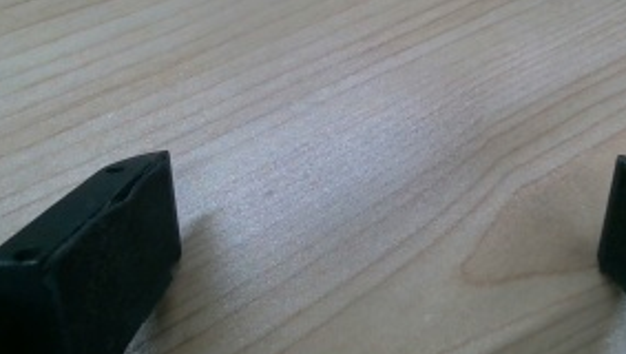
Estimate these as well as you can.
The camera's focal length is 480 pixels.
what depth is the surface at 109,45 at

0.125 m.

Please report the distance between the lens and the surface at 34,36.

0.127 m.

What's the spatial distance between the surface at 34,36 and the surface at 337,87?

0.081 m.

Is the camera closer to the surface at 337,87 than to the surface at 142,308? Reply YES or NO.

NO.

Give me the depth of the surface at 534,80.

0.115 m.

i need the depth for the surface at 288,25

0.126 m.

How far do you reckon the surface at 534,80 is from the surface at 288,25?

0.065 m.

